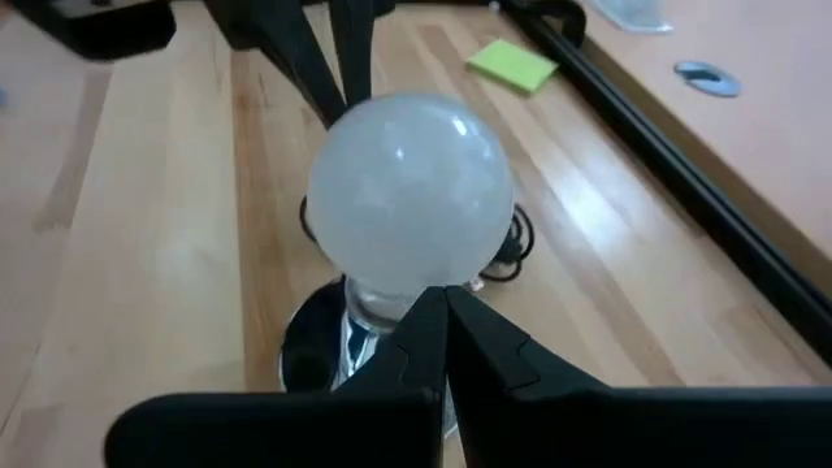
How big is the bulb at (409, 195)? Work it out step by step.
Real size ≈ 6.6 cm
Edge pixels: (308, 195), (512, 195)
Size in pixels = 512 - 308 = 204 px
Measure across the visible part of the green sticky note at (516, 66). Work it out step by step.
Real size ≈ 7.4 cm
Edge pixels: (480, 51), (544, 78)
Size in pixels = √((544 - 480)² + (78 - 51)²) = 69 px
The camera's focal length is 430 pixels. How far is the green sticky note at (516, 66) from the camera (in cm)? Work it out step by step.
Distance = focal length · real size / size in pixels = 430 · 7.4 / 69 = 46.1 cm
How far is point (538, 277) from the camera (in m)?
0.272
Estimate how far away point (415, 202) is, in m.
0.125
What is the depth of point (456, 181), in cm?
12.7
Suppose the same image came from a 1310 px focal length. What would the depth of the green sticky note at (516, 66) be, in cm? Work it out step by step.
Distance = focal length · real size / size in pixels = 1310 · 7.4 / 69 = 140.5 cm
